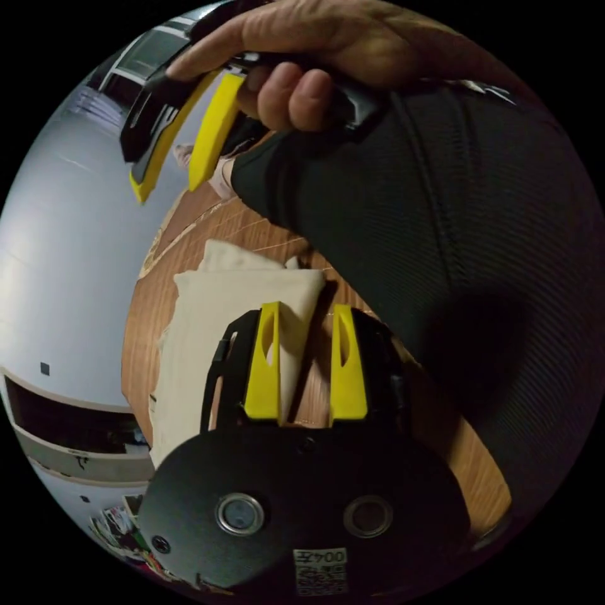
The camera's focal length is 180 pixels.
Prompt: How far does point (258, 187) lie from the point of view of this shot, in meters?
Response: 0.254 meters

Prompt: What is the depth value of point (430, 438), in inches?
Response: 4.9 inches

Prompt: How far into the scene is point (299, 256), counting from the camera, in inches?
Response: 10.3 inches

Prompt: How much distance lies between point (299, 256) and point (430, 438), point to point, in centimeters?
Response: 28.8 centimeters

